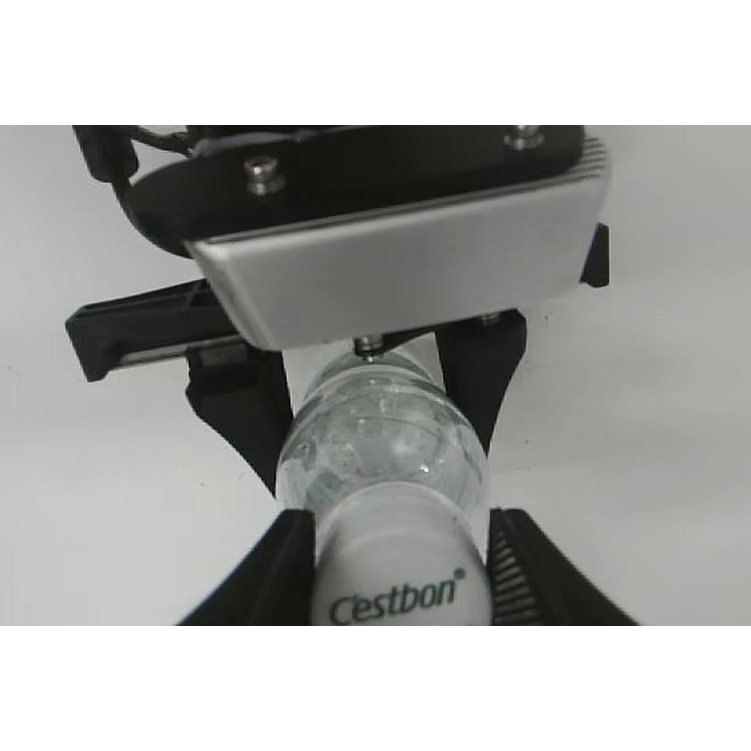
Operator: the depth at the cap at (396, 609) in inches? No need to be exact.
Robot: approx. 4 inches
